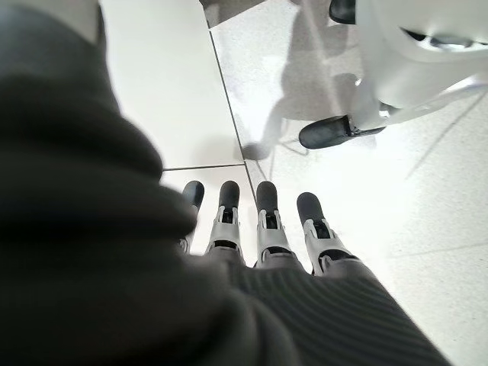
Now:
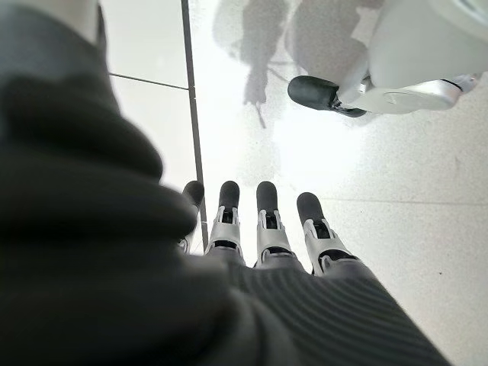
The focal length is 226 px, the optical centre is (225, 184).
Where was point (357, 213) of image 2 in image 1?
[479, 263]
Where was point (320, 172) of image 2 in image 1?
[413, 221]
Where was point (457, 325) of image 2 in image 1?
out of view
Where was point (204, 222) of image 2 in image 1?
hidden
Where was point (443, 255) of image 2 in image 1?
out of view
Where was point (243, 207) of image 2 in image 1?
hidden
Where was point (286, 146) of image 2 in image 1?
[359, 198]
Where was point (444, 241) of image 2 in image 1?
out of view
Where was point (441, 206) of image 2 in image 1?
out of view
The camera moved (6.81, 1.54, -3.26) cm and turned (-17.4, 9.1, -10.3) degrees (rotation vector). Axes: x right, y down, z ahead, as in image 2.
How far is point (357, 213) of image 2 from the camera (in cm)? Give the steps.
Same point in image 1: (479, 263)
Lens distortion: too large to triangulate
Depth ≈ 58.3 cm
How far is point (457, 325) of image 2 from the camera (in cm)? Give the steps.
Same point in image 1: out of view, so can't triangulate
Depth ≈ 58.3 cm
